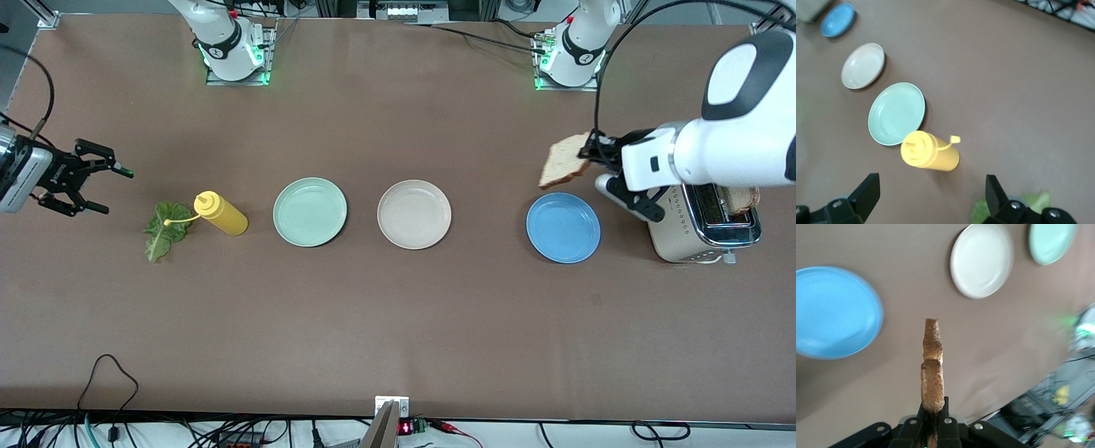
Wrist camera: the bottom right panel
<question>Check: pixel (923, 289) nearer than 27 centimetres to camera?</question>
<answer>no</answer>
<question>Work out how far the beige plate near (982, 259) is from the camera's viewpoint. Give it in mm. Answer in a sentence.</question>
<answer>From where the picture was taken, the beige plate near (982, 259) is about 517 millimetres away.</answer>
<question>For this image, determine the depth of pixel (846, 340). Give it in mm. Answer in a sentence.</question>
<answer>In this image, the depth of pixel (846, 340) is roughly 433 millimetres.</answer>
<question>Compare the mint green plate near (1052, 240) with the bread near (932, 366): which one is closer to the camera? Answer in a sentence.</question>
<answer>In the depth comparison of the mint green plate near (1052, 240) and the bread near (932, 366), the closer one is the bread.</answer>
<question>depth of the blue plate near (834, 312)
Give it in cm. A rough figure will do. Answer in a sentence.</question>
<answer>The camera sees the blue plate near (834, 312) at a depth of 40 centimetres.</answer>
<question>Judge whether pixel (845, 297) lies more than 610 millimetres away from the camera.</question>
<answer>no</answer>
